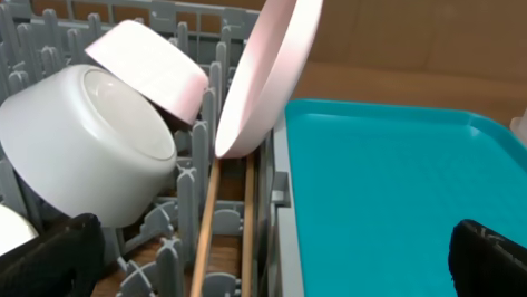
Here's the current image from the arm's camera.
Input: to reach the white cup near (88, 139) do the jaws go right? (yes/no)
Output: no
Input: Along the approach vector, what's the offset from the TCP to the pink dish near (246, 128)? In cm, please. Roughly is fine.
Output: approx. 14 cm
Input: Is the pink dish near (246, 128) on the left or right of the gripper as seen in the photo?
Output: left
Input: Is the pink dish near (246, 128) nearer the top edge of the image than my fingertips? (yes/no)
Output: yes
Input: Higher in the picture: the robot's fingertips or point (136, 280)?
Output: the robot's fingertips
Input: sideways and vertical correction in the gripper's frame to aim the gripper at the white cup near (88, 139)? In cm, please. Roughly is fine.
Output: 11 cm left, 3 cm down
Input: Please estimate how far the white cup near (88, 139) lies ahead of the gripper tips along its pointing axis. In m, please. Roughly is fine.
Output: approx. 0.10 m
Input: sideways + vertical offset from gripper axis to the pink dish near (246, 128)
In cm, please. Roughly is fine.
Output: 2 cm left, 5 cm down
